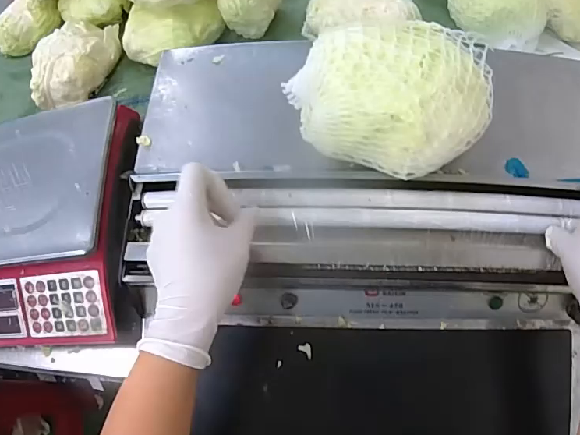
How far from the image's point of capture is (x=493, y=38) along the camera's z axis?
639 mm

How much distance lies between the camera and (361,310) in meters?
0.441

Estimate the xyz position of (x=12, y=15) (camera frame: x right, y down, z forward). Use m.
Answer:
(-0.533, -0.408, 0.756)

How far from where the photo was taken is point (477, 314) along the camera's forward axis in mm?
431

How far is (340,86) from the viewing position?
1.191 feet

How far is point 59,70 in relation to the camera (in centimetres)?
67.2

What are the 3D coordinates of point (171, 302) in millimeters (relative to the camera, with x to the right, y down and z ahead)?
(-84, 58, 326)

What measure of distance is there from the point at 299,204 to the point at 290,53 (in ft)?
0.614

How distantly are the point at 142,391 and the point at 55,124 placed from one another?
0.447m

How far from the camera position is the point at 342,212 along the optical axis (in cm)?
42.4

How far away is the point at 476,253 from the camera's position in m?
0.394

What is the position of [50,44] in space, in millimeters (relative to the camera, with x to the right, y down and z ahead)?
(-389, -293, 678)

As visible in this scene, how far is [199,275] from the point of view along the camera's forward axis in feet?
1.091

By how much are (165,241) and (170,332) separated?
0.228 ft

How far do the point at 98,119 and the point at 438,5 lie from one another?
1.879ft

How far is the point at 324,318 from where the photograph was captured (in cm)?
45.0
